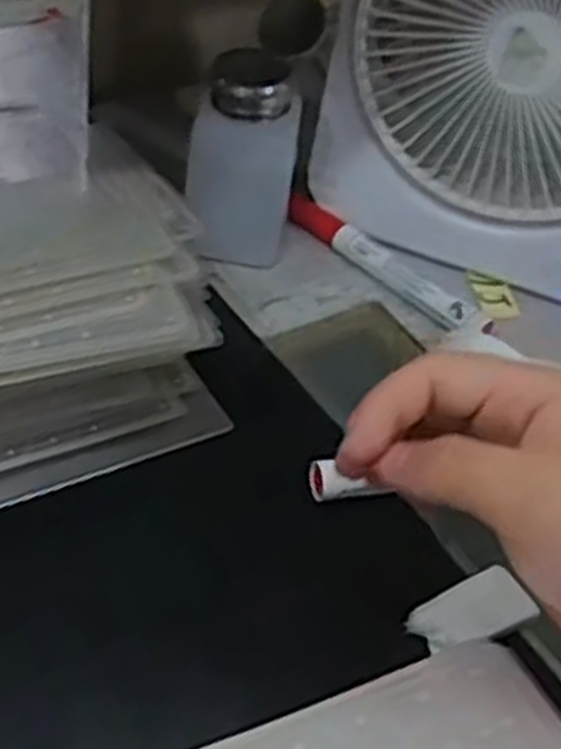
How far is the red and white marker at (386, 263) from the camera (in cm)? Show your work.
Edge pixels: (289, 203), (481, 331)
Actual size across the view ~ 12.2 cm
Size in pixels = sqrt((481 - 289)**2 + (331 - 203)**2) = 231 px
Focal length ~ 990 px
Depth = focal length * actual size / size in pixels = 990 * 12.2 / 231 = 52.3 cm
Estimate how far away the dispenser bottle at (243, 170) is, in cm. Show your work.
Edge pixels: (257, 48), (227, 262)
Actual size across the view ~ 10.9 cm
Size in pixels = sqrt((257 - 227)**2 + (262 - 48)**2) = 216 px
Depth = focal length * actual size / size in pixels = 990 * 10.9 / 216 = 50.0 cm
